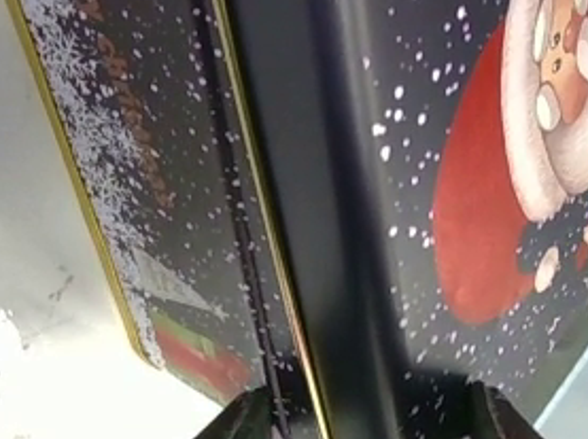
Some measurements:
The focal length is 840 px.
Depth of the spot at pixel x=302, y=355 from the viewer (inches)?
4.9 inches

Depth of the spot at pixel x=107, y=58 from the viewer (inches)?
4.7 inches

Depth of the spot at pixel x=285, y=401 from the viewer (inches)?
5.4 inches

Depth of the spot at pixel x=228, y=355 from the viewer (inches)?
5.7 inches

Depth of the spot at pixel x=525, y=9 from the viewer (inches)?
4.7 inches

